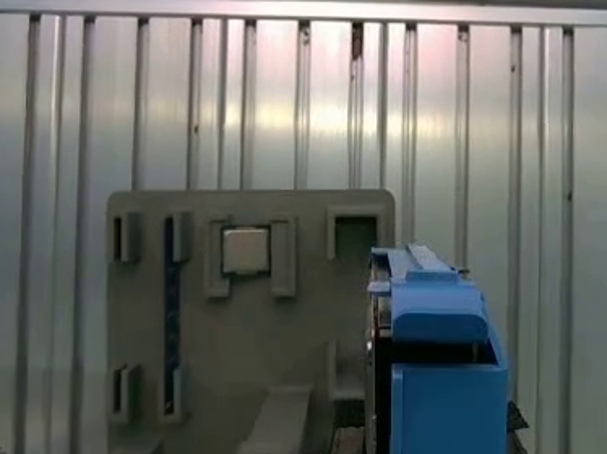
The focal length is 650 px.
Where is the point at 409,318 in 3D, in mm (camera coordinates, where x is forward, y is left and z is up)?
(116, -19, -16)

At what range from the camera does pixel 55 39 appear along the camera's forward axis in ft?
1.617

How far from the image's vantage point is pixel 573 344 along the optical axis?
18.33 inches

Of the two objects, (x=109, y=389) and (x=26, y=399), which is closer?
(x=109, y=389)

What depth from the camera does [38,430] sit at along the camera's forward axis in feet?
1.648

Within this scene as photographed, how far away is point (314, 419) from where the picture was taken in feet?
1.562

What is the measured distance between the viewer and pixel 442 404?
11.3 cm

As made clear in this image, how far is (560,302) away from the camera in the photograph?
1.530 ft

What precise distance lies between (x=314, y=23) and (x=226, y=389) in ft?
0.907

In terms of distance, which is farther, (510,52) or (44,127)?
(44,127)

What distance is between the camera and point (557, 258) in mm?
465

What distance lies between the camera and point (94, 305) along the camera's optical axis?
1.627 feet

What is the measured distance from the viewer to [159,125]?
0.489 metres

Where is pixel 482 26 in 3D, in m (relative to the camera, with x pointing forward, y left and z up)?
(0.465, -0.135, 0.151)

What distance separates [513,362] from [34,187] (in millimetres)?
377

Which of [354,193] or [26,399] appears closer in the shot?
[354,193]

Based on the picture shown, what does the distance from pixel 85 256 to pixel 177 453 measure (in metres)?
0.158

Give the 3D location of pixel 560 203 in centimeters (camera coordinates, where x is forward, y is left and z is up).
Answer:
(46.4, -19.3, 1.7)

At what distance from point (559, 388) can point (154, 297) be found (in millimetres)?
304

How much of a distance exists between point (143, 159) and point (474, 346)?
409 millimetres

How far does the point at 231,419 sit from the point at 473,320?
0.396m
